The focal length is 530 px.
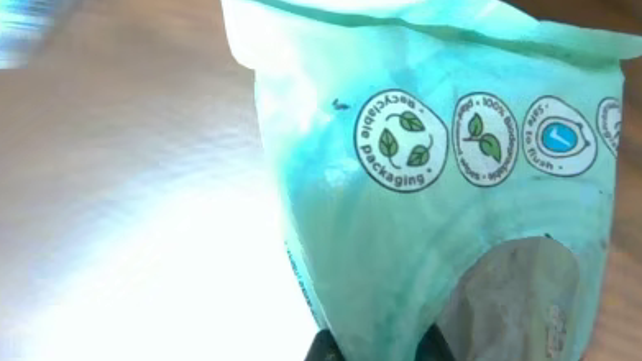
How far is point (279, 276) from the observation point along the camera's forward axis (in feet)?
0.513

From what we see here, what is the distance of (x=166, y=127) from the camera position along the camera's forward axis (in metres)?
0.151

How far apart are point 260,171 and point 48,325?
82 mm

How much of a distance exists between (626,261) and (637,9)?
6.9 cm

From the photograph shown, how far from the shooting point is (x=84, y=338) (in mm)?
167

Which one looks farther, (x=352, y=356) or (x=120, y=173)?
(x=120, y=173)

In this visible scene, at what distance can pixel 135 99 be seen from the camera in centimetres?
15.0

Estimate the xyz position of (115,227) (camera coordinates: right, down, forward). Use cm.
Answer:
(-5.9, 1.3, 15.8)

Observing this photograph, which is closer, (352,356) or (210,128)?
(352,356)

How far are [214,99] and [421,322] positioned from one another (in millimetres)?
88

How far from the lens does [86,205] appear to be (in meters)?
0.158

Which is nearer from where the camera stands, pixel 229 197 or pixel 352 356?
pixel 352 356

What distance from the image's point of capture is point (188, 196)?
154 mm

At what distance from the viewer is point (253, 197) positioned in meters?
0.152

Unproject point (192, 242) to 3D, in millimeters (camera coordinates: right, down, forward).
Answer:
(-36, 18, 157)

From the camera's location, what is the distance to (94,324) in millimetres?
166

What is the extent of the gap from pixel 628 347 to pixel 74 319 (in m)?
0.166

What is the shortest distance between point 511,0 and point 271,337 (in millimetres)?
116

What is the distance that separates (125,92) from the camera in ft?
0.491

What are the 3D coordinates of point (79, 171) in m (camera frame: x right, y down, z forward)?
(-0.068, -0.003, 0.156)

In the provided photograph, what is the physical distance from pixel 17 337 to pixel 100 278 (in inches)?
1.35
